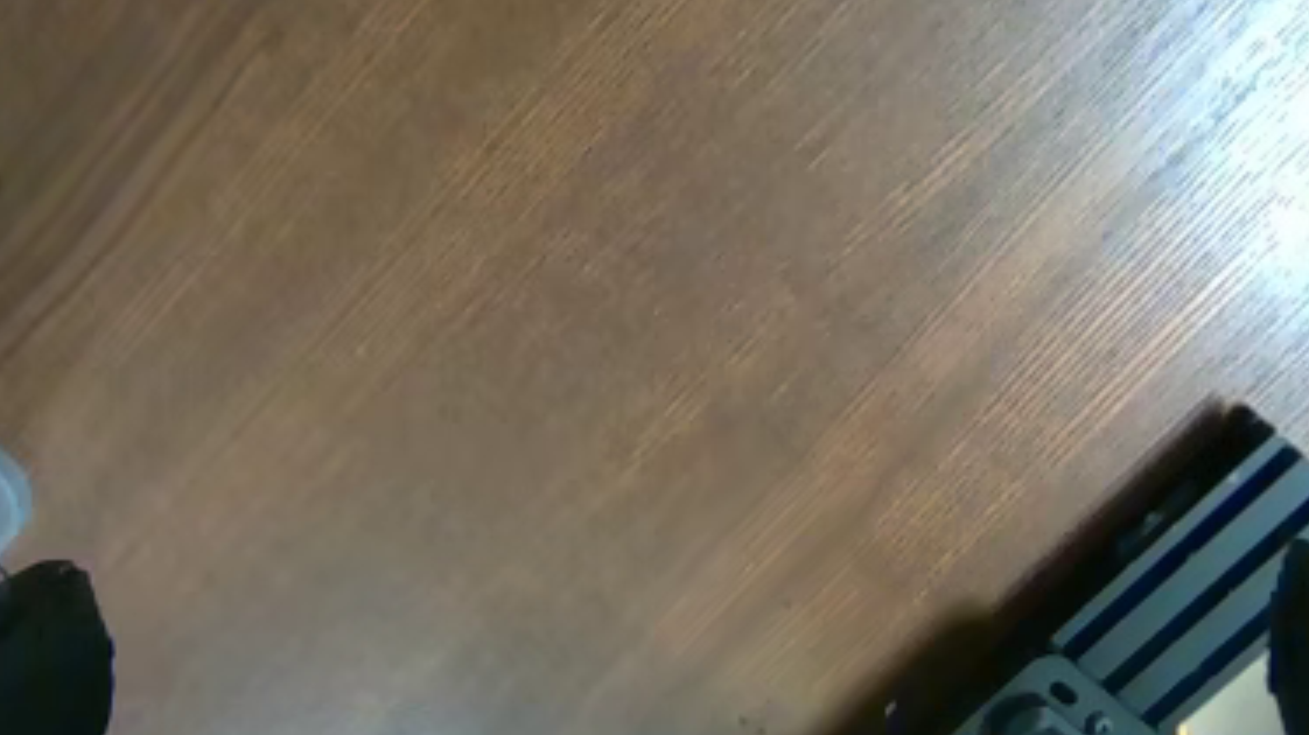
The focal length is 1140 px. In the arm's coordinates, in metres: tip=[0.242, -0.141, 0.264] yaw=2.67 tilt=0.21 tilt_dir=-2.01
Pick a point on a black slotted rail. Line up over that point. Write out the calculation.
Black slotted rail: at (1216, 565)
Going straight down, the gripper lands at: (657, 133)
Offset right in the image ~ 0.187 m
Offset up in the image ~ -0.143 m
Image right, in the arm's axes = (cos(yaw), sin(yaw)) = (cos(2.67), sin(2.67)) = (-0.891, 0.454)
Image up, in the arm's axes = (-sin(yaw), cos(yaw)) = (-0.454, -0.891)
Move = offset right * image right + offset up * image up = 0.187 * (-0.891, 0.454) + (-0.143) * (-0.454, -0.891) = (-0.102, 0.212) m
New position = tip + move = (0.242, -0.141) + (-0.102, 0.212) = (0.140, 0.071) m
Distance to move = sqrt((-0.102)**2 + 0.212**2) = 0.235 m
Lined up before moving (within 0.02 m)? 0.235 >= 0.02, so no
